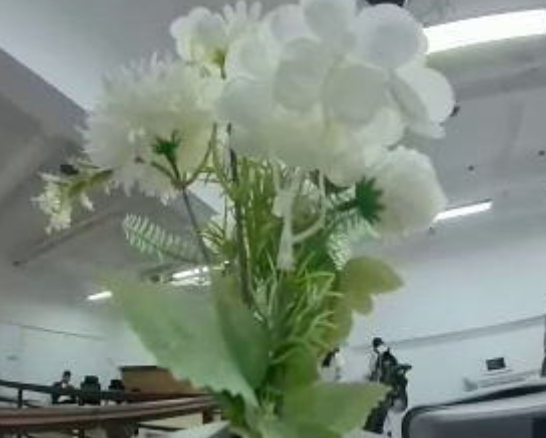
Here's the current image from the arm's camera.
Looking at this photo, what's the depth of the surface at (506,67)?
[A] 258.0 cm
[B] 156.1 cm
A

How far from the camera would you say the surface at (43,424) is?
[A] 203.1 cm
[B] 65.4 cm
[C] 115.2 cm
B

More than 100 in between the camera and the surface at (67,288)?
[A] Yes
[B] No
A

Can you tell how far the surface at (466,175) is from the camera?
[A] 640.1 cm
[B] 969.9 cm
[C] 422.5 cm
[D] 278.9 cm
C

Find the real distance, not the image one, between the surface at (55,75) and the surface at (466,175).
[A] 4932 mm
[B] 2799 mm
A

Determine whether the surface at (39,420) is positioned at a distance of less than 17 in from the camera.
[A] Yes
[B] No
B

